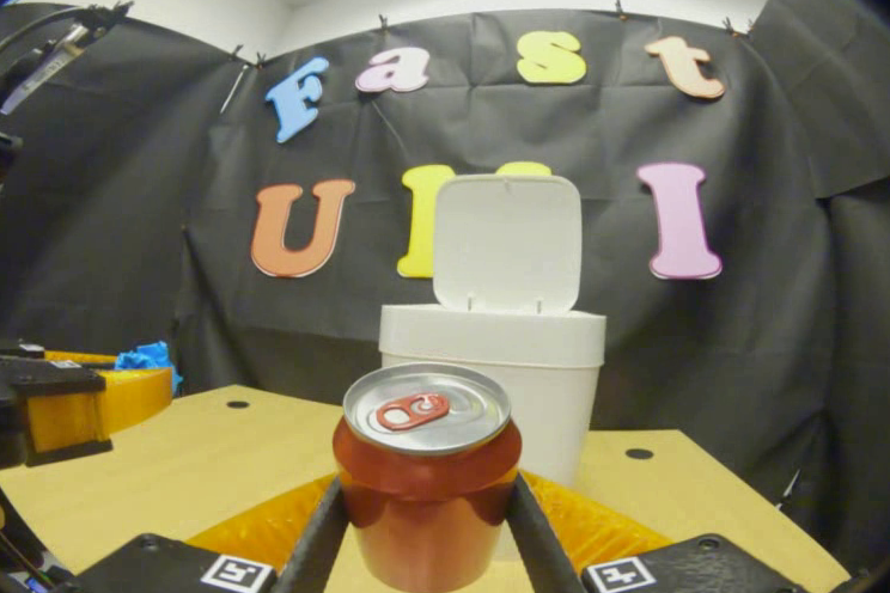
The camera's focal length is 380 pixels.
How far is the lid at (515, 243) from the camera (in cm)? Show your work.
True size ≈ 18.9 cm
Edges: (434, 242), (580, 245)
Size in the image = √((580 − 434)² + (245 − 242)²) = 146 px
Distance from the camera = focal length × true size ÷ size in the image = 380 × 18.9 ÷ 146 = 49.2 cm
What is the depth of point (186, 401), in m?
0.770
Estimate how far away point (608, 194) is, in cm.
73.7
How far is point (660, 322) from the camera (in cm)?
68.9
